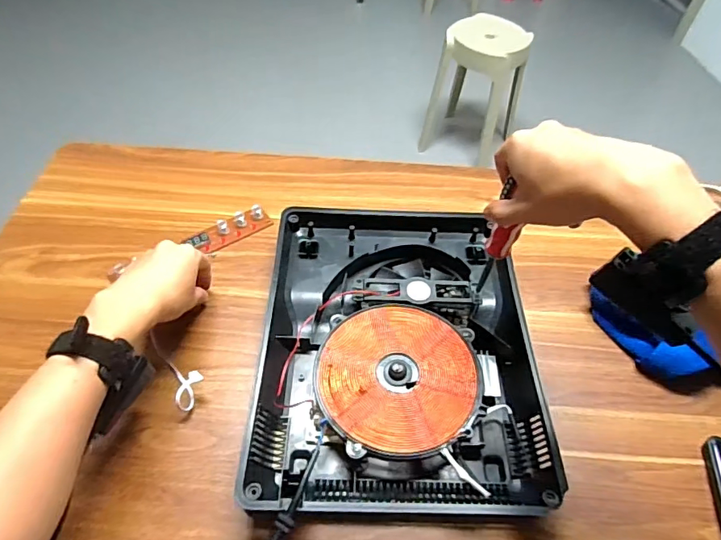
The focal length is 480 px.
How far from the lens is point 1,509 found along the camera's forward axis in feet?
0.94

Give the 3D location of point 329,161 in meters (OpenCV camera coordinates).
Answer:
(-0.047, -0.165, 0.734)

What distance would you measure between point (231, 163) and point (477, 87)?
5.038 ft

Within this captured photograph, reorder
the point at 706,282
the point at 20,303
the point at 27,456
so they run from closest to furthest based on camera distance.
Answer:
the point at 706,282
the point at 27,456
the point at 20,303

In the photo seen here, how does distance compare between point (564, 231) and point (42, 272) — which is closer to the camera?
point (42, 272)

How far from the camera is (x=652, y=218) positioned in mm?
283

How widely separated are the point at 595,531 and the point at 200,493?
36.6 cm

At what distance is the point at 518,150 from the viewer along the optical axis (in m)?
0.36

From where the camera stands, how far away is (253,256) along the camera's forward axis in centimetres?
61.4

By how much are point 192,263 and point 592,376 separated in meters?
0.45

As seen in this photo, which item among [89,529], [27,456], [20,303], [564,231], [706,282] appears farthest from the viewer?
[564,231]

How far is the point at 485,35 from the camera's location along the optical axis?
1631 mm

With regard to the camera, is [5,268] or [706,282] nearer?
[706,282]

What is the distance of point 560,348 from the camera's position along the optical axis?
54.8 cm

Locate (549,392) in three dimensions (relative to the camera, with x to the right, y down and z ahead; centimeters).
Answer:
(20.3, 13.1, 51.8)

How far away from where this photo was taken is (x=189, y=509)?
1.424 feet

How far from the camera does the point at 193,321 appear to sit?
0.56 metres

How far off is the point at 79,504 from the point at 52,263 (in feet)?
1.01

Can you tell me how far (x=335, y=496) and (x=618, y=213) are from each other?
32.4 centimetres

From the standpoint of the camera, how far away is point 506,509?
41.8cm

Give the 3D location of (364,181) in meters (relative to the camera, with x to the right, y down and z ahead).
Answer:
(0.005, -0.133, 0.727)

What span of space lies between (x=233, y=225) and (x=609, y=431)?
19.73 inches

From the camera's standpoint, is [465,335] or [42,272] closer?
[465,335]
